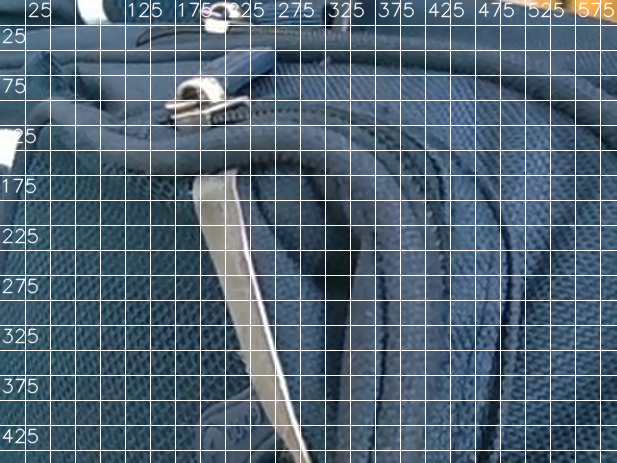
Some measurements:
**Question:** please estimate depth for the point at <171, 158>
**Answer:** 115 mm

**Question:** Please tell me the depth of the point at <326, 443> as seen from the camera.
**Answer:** 89 mm

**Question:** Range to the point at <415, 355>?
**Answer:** 82 mm

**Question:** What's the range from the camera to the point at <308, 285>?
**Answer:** 101 mm

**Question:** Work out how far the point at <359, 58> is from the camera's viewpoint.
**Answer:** 144 mm

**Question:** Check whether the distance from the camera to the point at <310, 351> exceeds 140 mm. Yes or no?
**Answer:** no

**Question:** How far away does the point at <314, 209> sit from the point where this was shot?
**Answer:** 102 mm

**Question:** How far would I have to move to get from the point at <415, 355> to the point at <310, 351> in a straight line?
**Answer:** 18 mm

